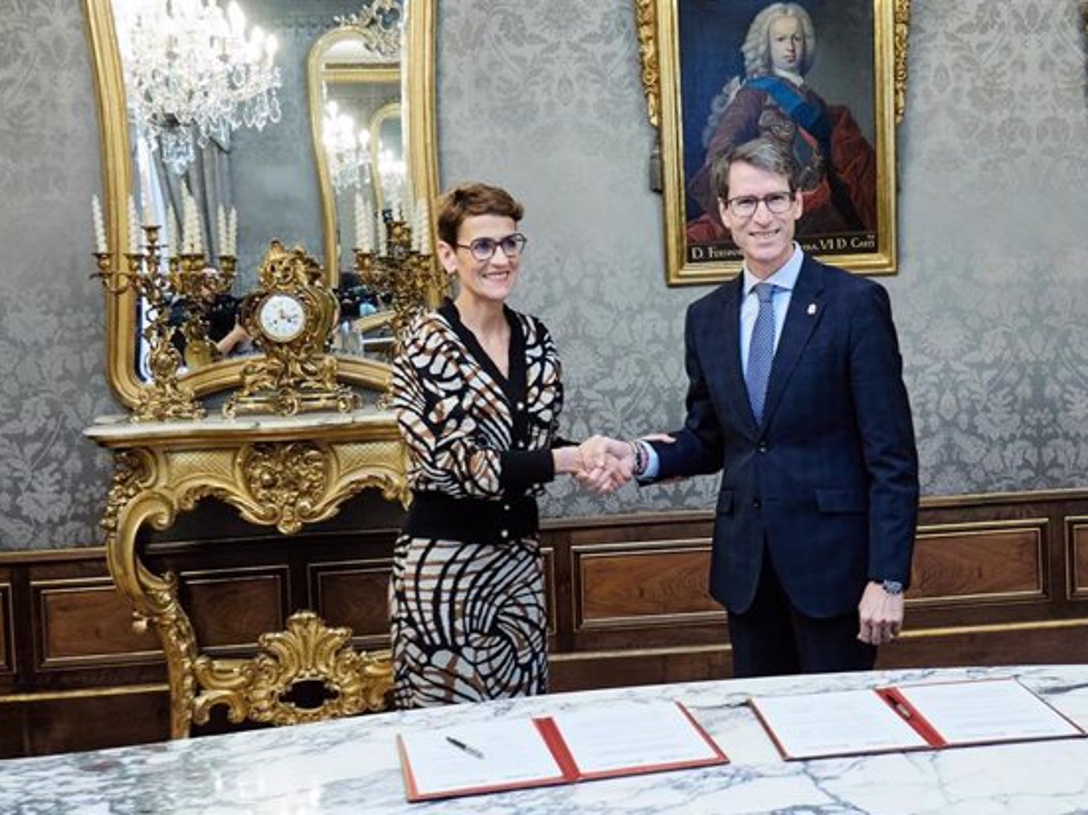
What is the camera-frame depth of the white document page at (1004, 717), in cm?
175.9
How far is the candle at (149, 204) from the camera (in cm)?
454.3
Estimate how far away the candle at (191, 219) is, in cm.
415.4
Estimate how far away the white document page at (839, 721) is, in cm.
172.7
